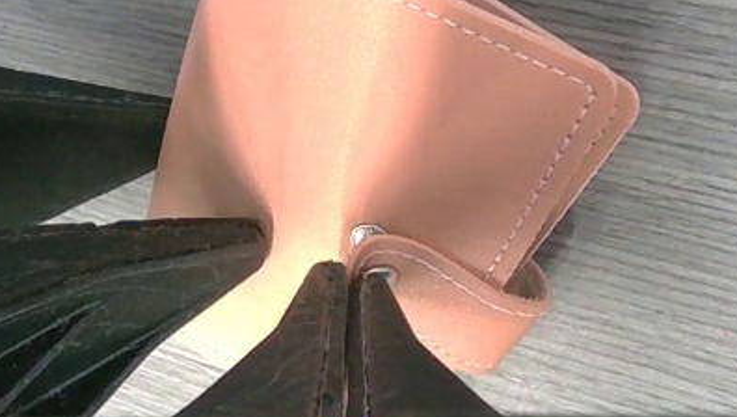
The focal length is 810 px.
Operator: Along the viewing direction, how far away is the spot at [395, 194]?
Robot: 146 mm
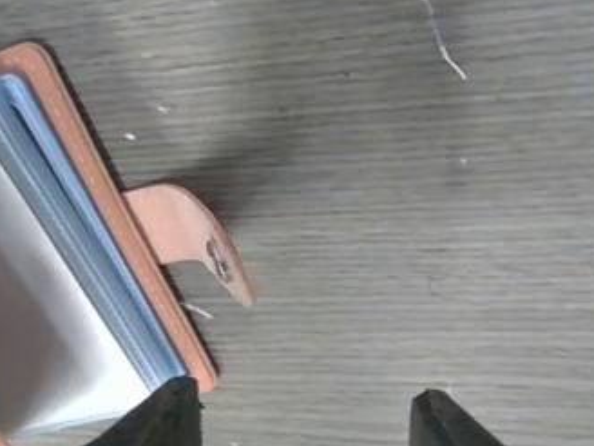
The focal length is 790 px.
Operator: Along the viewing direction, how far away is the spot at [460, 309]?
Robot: 196 mm
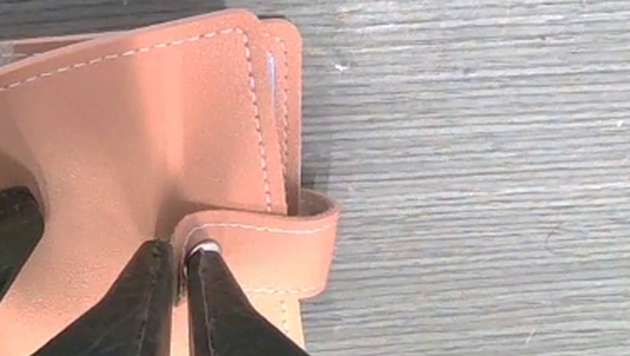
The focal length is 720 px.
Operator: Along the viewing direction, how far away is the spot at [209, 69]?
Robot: 135 mm
